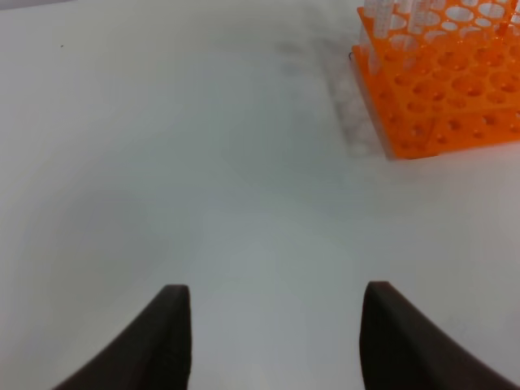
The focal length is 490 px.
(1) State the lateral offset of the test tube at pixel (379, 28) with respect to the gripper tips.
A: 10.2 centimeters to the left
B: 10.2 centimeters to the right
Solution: B
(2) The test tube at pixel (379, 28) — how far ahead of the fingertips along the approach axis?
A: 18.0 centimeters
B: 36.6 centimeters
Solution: B
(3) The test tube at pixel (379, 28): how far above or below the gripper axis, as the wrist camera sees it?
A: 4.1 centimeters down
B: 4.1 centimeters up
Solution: B
